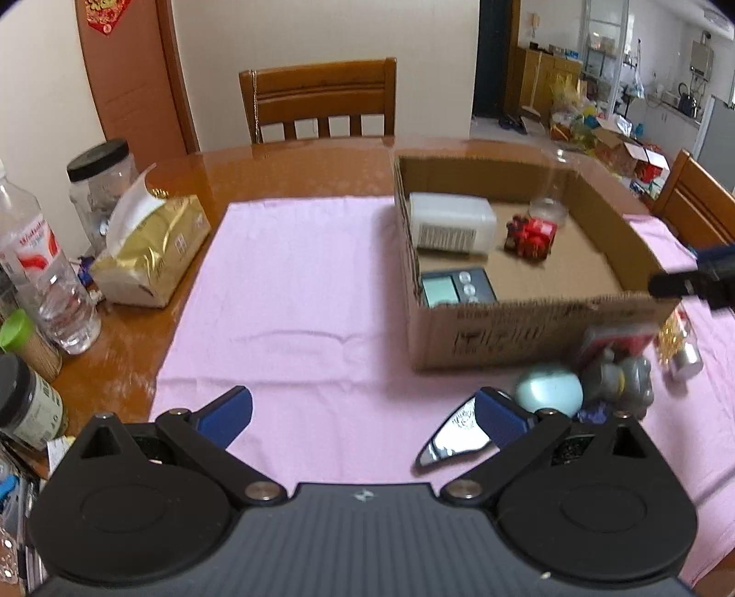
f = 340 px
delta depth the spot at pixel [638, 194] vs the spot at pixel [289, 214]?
0.91 m

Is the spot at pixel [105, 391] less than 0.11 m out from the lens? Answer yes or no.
no

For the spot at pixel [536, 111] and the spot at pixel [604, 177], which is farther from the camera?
the spot at pixel [536, 111]

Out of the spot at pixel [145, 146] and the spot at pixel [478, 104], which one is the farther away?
the spot at pixel [478, 104]

